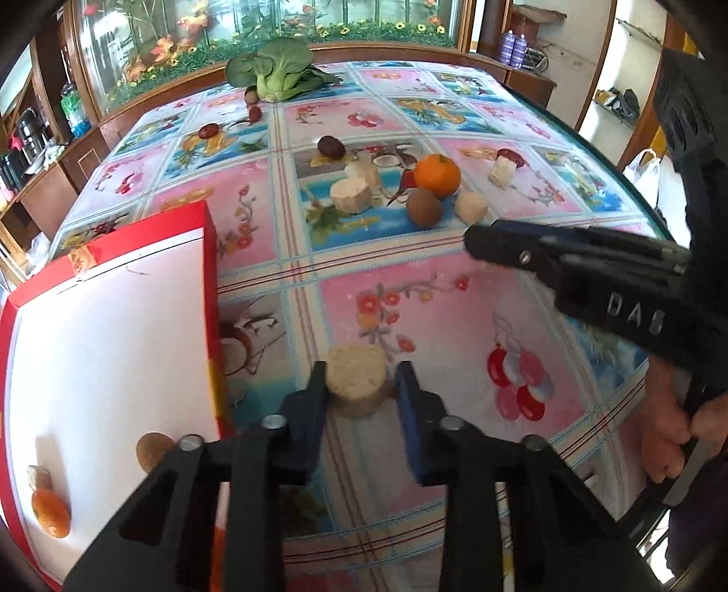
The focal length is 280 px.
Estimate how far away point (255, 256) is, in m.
0.165
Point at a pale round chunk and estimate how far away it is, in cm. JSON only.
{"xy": [357, 383], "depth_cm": 10.4}
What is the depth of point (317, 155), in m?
0.226
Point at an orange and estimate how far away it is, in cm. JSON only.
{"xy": [436, 173], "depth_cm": 17.7}
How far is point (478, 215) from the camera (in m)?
0.178
